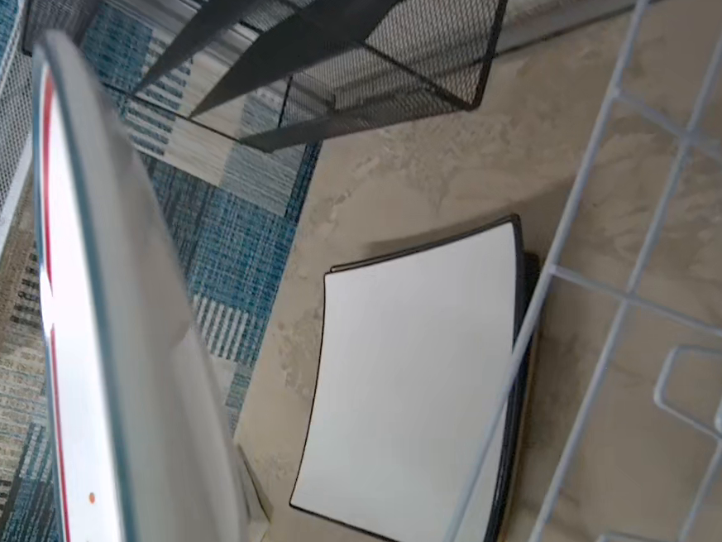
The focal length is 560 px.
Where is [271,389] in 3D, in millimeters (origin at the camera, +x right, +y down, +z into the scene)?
(-113, 137, 674)

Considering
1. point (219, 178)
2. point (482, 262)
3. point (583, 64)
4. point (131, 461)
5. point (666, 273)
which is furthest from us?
point (219, 178)

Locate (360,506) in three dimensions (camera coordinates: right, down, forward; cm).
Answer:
(-0.3, 17.6, 44.3)

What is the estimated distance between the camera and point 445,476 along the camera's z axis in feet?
1.29

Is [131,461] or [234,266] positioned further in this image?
[234,266]

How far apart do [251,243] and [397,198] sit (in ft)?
0.88

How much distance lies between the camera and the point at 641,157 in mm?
417

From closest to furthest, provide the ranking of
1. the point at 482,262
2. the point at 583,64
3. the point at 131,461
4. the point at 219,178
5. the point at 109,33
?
the point at 131,461 → the point at 482,262 → the point at 583,64 → the point at 109,33 → the point at 219,178

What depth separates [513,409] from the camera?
371mm

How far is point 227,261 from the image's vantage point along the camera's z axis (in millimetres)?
770

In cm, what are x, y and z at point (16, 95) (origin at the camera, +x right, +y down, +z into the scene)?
(-38.6, -18.6, 57.3)

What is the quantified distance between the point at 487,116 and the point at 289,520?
1.355ft

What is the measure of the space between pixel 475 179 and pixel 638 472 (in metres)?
0.26

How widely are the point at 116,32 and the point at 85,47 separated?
43 millimetres

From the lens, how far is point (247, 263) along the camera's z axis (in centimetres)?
79.0

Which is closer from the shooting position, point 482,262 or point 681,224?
point 681,224

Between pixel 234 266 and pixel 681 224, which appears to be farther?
pixel 234 266

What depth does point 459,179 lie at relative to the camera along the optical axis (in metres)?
0.54

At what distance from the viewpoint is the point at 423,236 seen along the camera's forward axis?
21.69 inches

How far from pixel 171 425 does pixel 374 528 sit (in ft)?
1.28

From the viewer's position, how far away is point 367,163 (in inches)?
26.28

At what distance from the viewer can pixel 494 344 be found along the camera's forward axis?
0.40 m

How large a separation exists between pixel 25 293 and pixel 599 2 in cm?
62.9
